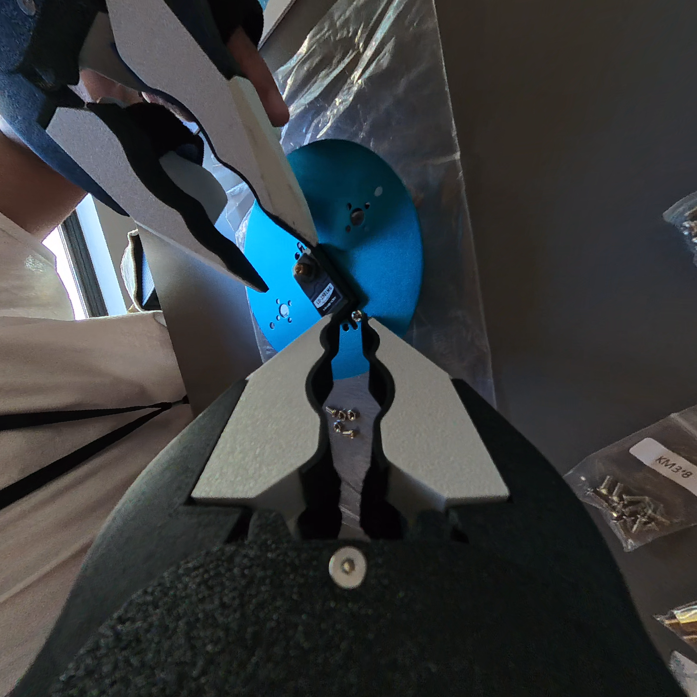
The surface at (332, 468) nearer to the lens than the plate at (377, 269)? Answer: Nope.
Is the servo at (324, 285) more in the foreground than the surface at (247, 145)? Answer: Nope.
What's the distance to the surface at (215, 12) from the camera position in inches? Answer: Approx. 4.6 in.
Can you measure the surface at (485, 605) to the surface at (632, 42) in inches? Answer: Approx. 6.9 in.
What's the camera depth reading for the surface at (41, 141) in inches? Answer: Approx. 5.2 in.
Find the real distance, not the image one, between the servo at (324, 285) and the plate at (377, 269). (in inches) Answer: Approx. 1.1 in.
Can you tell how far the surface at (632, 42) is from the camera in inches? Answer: Approx. 4.2 in.
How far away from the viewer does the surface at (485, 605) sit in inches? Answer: Approx. 1.8 in.
